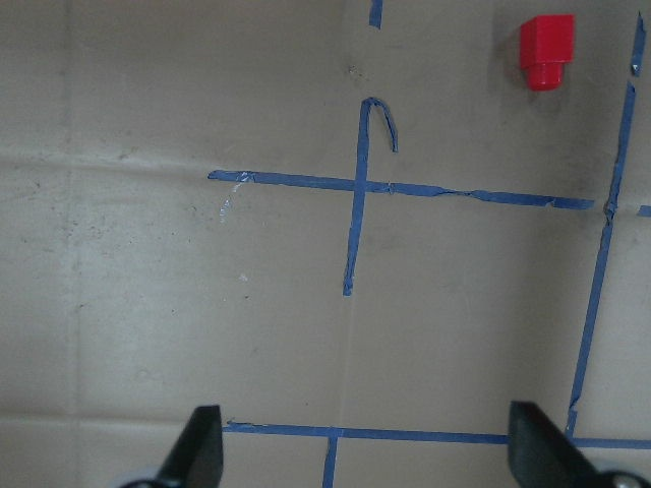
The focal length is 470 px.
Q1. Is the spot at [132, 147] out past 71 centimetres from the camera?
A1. No

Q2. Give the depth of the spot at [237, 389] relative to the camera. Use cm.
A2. Roughly 44.9 centimetres from the viewpoint.

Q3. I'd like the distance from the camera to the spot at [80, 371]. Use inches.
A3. Estimated at 17.2 inches.

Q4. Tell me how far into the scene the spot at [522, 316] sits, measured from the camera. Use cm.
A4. Estimated at 45.5 centimetres.

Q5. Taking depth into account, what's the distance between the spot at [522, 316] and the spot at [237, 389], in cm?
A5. Roughly 28.1 centimetres in a straight line.

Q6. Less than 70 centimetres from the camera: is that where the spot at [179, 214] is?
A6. Yes

